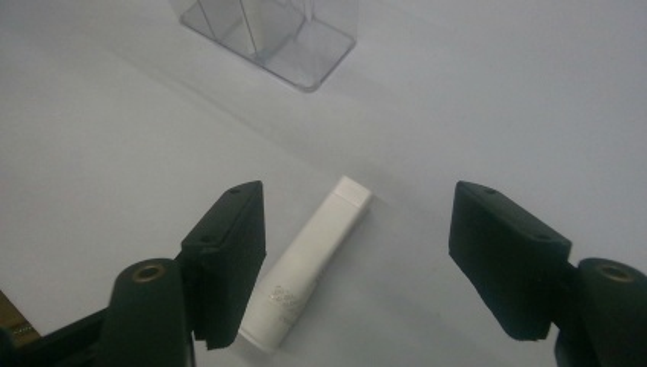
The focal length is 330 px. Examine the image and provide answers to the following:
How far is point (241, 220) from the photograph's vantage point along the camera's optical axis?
0.079 metres

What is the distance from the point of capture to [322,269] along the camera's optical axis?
0.509 feet

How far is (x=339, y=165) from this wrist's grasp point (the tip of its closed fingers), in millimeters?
86

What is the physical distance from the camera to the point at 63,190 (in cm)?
19.6

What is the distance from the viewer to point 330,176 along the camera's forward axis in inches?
7.63

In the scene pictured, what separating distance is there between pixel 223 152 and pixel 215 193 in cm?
2.7

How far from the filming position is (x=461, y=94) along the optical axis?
0.215 meters

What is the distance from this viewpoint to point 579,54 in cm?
22.6

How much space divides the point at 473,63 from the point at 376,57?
0.217 ft

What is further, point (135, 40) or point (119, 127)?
point (135, 40)

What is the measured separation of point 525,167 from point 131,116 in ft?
0.809

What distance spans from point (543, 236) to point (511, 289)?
1.4 cm

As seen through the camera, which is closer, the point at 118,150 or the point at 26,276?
the point at 26,276

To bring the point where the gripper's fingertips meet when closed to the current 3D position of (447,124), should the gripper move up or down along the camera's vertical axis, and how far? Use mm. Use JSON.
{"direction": "up", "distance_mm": 43}

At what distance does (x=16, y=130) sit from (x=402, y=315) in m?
0.264

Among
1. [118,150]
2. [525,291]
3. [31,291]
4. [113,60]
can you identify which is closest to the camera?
[525,291]

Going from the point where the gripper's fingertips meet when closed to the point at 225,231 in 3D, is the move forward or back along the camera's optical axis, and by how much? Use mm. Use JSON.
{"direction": "back", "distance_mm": 40}

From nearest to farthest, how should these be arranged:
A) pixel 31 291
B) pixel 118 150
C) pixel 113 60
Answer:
1. pixel 31 291
2. pixel 118 150
3. pixel 113 60

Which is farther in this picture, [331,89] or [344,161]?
[331,89]

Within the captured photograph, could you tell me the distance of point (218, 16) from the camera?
208mm

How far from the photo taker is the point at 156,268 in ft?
0.219

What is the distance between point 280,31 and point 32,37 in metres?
0.202

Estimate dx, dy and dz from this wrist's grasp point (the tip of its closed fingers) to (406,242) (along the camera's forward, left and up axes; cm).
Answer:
(6.4, -3.6, -2.5)

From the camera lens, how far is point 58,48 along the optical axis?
243 mm

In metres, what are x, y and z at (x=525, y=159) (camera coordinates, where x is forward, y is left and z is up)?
(0.194, -0.119, 0.014)

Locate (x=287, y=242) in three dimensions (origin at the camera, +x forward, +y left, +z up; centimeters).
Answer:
(17.9, 1.9, -3.2)

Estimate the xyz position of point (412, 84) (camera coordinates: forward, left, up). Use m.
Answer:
(0.219, -0.059, 0.065)
